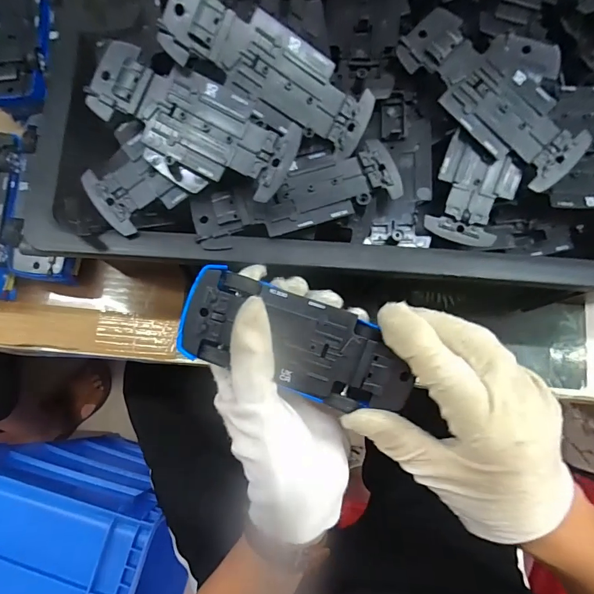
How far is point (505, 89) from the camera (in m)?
0.232
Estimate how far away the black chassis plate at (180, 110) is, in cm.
22.8
